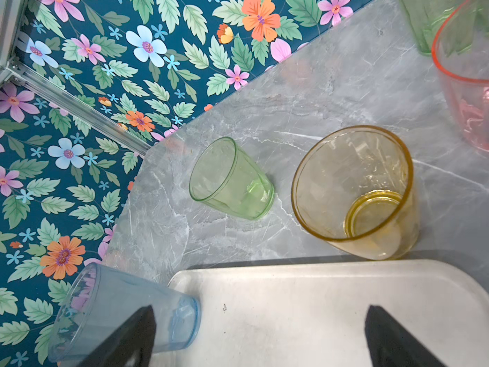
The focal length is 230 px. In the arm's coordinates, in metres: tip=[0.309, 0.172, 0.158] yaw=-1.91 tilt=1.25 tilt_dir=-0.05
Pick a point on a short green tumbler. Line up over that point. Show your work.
Short green tumbler: pixel (230, 184)
Spot straight below the gripper: (377, 347)
Offset right in the picture ~ -0.086 m
Offset up in the picture ~ 0.144 m
Picture right, in the arm's axes = (cos(yaw), sin(yaw)) = (cos(-1.91), sin(-1.91)) = (-0.333, -0.943)
Picture up, in the arm's axes = (-sin(yaw), cos(yaw)) = (0.943, -0.333)
Move = offset right * picture right + offset up * picture up = -0.086 * (-0.333, -0.943) + 0.144 * (0.943, -0.333) = (0.164, 0.033) m
Target = tip + move = (0.309, 0.172) + (0.164, 0.033) = (0.473, 0.205) m
Distance to move = sqrt(0.164**2 + 0.033**2) = 0.167 m
Lined up before the move (within 0.02 m)? 0.167 >= 0.02, so no
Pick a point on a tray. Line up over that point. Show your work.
Tray: pixel (279, 344)
Spot straight below the gripper: (377, 347)
Offset right in the picture ~ -0.091 m
Offset up in the picture ~ 0.008 m
Picture right, in the arm's axes = (cos(yaw), sin(yaw)) = (cos(-1.91), sin(-1.91)) = (-0.333, -0.943)
Picture up, in the arm's axes = (-sin(yaw), cos(yaw)) = (0.943, -0.333)
Move = offset right * picture right + offset up * picture up = -0.091 * (-0.333, -0.943) + 0.008 * (0.943, -0.333) = (0.038, 0.083) m
Target = tip + move = (0.309, 0.172) + (0.038, 0.083) = (0.347, 0.255) m
Distance to move = sqrt(0.038**2 + 0.083**2) = 0.091 m
Lined up before the move (within 0.02 m)? 0.091 >= 0.02, so no
